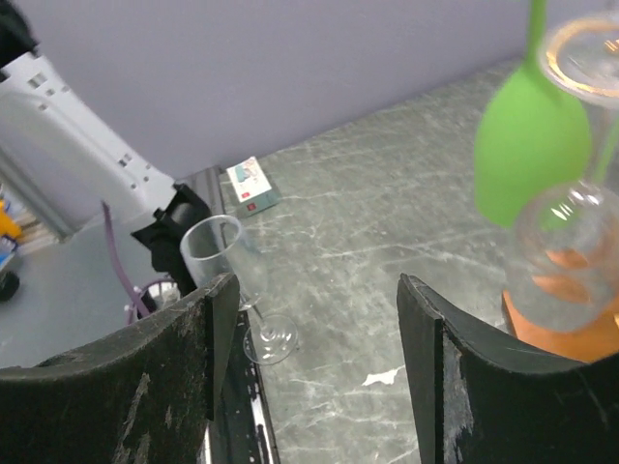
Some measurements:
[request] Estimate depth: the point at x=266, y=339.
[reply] The point at x=266, y=339 is at a depth of 0.512 m.
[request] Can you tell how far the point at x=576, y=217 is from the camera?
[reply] The point at x=576, y=217 has a depth from the camera of 0.213 m.
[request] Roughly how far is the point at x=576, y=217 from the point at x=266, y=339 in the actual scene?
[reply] Straight-line distance, the point at x=576, y=217 to the point at x=266, y=339: 0.381 m.
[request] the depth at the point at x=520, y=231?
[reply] The scene depth at the point at x=520, y=231 is 0.248 m.
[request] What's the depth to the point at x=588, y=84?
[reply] The range from the camera to the point at x=588, y=84 is 0.157 m.
